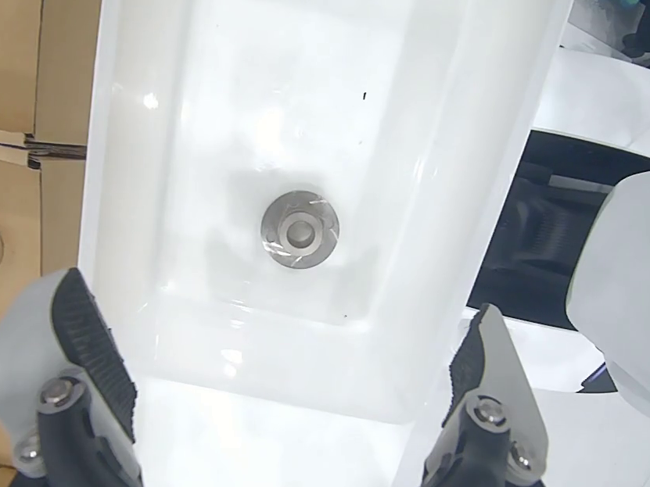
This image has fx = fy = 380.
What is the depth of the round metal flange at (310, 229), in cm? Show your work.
Real span ≈ 5.5 cm
Endpoints: (260, 229), (339, 229)
Span in pixels = 339 - 260 = 79 px
Distance = focal length × real span / span in pixels = 380 × 5.5 / 79 = 26.5 cm
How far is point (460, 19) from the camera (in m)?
0.23
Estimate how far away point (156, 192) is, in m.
0.27
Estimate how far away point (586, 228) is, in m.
0.62
